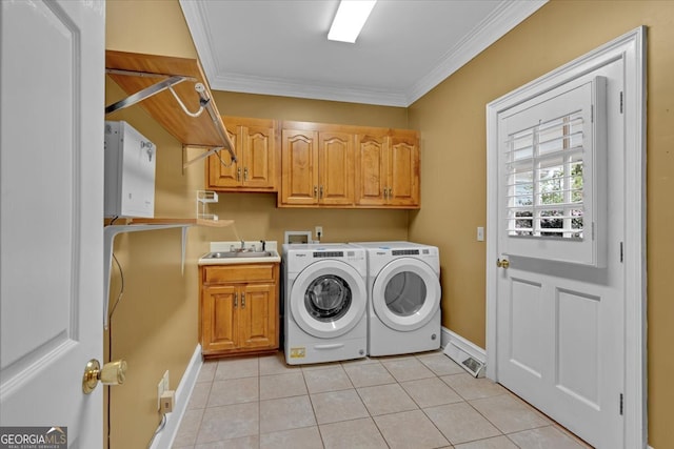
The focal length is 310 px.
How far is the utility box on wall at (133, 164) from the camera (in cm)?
88.8
